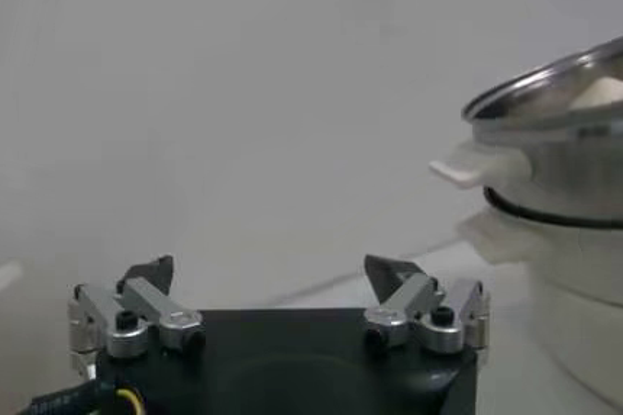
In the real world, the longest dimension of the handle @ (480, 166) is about seventy-four millimetres.
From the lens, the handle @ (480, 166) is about three hundred thirty millimetres away.
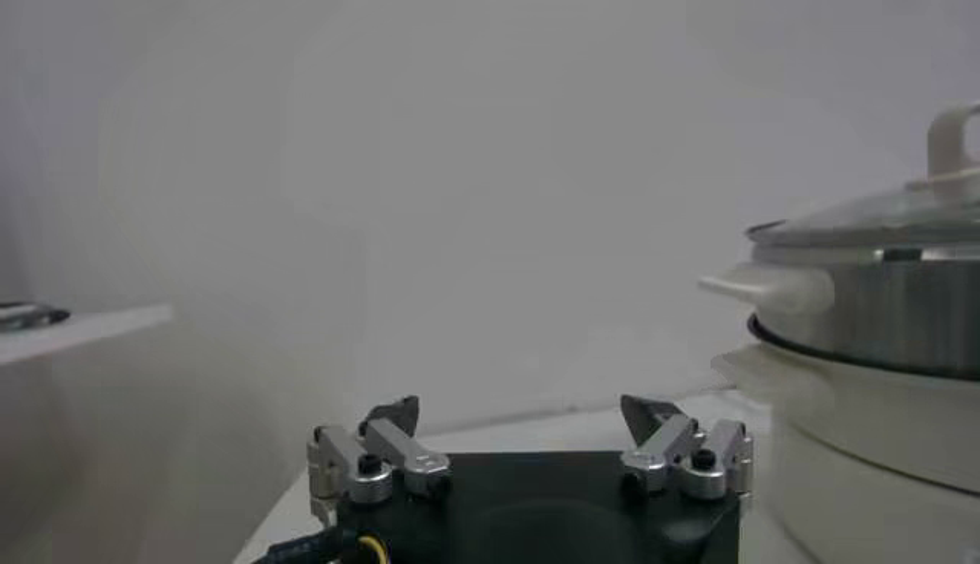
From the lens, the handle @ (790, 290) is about two hundred eighty-seven millimetres away.
